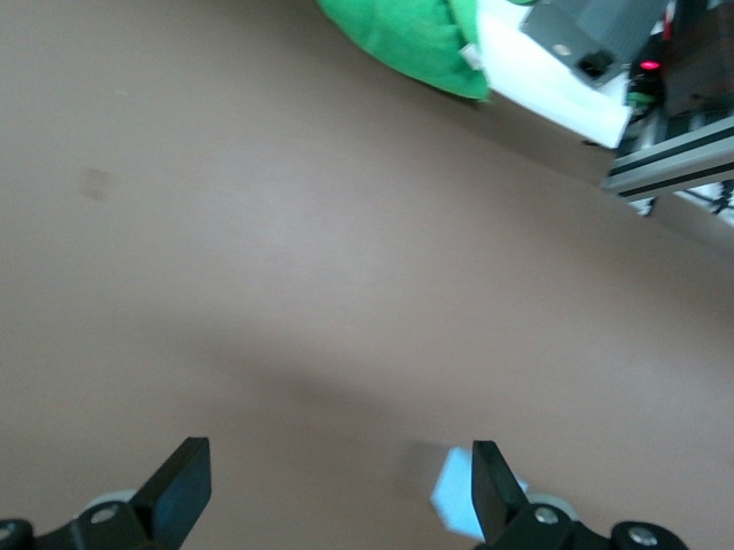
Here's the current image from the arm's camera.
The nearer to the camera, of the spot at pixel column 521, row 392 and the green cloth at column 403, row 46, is the green cloth at column 403, row 46.
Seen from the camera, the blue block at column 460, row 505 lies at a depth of 486 mm.
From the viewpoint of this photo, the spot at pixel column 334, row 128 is 455 mm away.
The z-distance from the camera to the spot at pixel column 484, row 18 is 437 mm.
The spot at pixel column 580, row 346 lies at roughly 503 mm from the camera.
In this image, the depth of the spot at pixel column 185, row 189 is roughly 437 mm.
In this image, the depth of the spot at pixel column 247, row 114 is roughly 442 mm.
